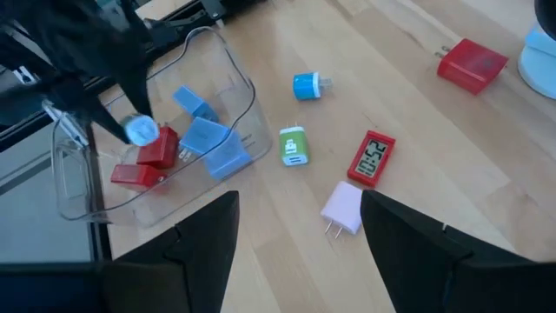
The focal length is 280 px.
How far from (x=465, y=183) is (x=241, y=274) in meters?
0.272

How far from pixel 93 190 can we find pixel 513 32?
0.641m

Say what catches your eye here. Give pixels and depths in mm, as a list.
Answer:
- red clock (372, 158): 333 mm
- pale pink charger (342, 209): 305 mm
- blue plug (306, 85): 384 mm
- red block (473, 64): 331 mm

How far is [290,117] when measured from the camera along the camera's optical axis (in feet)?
1.321

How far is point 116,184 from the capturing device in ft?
1.307

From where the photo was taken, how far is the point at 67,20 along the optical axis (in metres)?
0.233

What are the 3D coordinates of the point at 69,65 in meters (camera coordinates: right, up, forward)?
(-0.188, 0.081, 0.252)

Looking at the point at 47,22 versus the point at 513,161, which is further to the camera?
the point at 513,161

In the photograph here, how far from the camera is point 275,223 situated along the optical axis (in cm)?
34.5

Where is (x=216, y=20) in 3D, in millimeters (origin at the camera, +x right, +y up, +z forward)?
(-111, 248, 517)

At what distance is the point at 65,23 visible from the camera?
232 mm

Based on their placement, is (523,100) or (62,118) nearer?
(523,100)

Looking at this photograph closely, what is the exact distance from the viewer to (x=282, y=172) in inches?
14.57

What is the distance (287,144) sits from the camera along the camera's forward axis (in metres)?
0.348

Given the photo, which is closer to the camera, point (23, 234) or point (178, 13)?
point (178, 13)

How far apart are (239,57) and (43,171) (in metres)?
1.891

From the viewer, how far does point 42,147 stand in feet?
6.098
